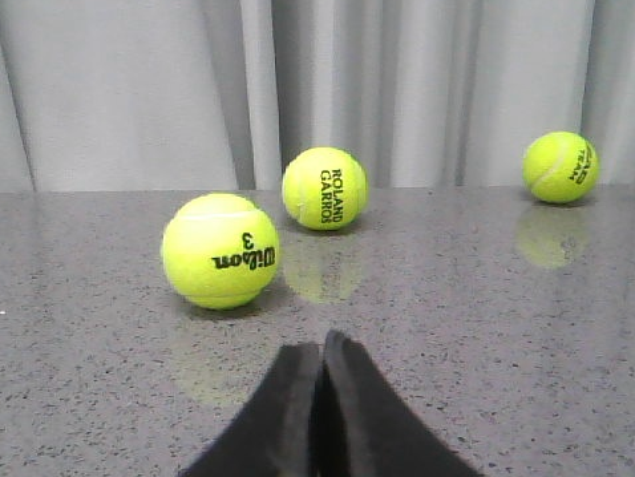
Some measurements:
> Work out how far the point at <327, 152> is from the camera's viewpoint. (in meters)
0.518 m
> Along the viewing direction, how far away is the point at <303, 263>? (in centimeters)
46.2 cm
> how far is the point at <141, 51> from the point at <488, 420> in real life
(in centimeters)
47.8 cm
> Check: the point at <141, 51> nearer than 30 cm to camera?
no
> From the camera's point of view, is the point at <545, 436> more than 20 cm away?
yes
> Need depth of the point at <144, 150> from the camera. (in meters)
0.643 m
